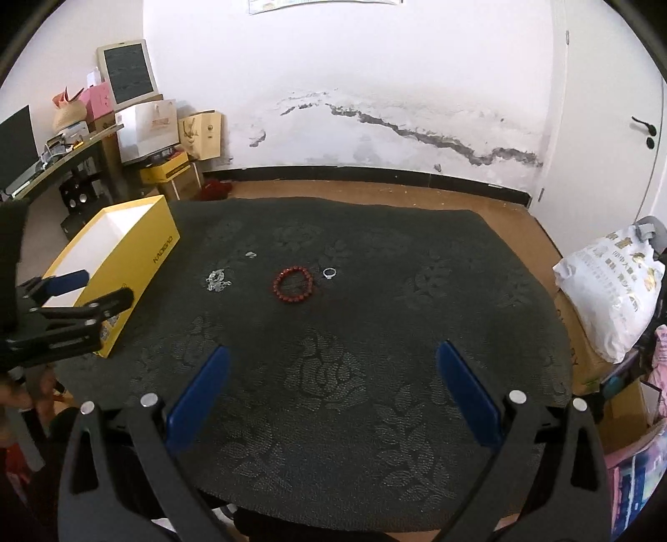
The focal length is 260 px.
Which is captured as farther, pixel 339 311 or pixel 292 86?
pixel 292 86

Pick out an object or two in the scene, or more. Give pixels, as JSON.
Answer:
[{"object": "ring", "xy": [329, 272]}, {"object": "silver chain", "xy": [217, 280]}]

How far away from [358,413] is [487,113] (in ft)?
5.711

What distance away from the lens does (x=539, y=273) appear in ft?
3.237

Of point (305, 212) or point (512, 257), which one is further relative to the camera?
point (305, 212)

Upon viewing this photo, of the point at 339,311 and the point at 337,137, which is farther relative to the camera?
the point at 337,137

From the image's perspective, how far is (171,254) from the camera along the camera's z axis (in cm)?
44.0

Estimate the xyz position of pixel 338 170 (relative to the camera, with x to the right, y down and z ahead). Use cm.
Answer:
(2.6, -69.2, 162.1)

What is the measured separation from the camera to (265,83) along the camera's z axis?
4.083 feet

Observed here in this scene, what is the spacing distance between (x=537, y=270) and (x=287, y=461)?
1.367 m

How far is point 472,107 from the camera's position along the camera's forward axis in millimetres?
1160

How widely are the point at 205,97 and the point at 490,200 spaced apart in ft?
7.034

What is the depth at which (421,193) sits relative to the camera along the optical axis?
153.9 centimetres

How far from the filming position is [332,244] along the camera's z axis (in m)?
0.440

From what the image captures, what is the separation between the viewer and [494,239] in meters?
0.451

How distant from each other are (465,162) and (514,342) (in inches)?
60.85

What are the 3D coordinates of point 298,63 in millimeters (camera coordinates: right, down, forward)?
(-218, -1264, 1145)

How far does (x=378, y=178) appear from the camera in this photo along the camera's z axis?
5.304 ft
